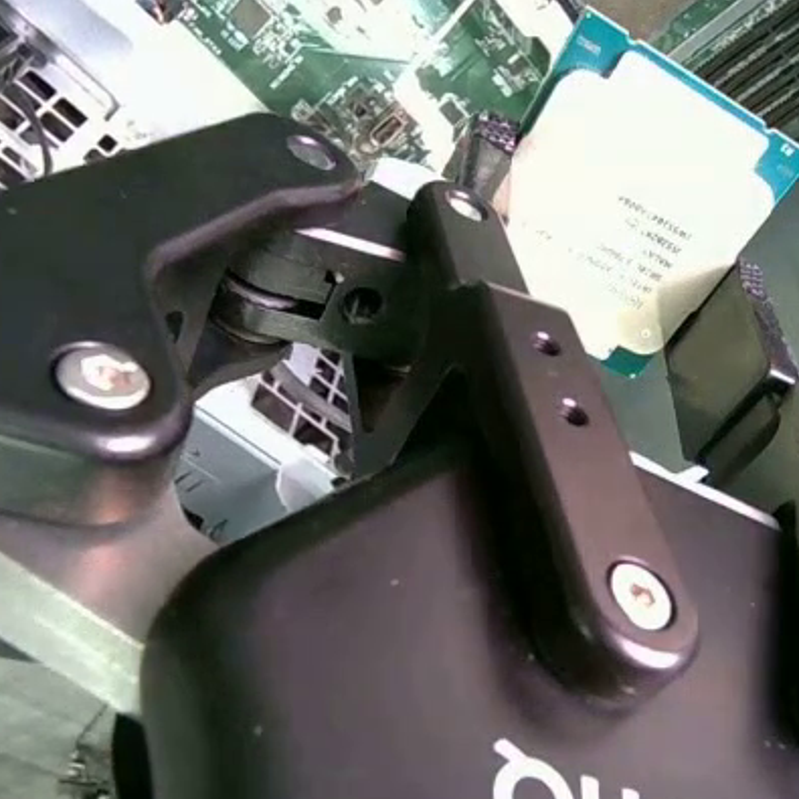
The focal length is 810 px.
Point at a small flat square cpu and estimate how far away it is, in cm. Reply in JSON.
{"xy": [652, 211], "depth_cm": 13.0}
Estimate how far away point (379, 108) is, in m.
0.308
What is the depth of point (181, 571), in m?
0.065
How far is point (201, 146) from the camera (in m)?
0.087
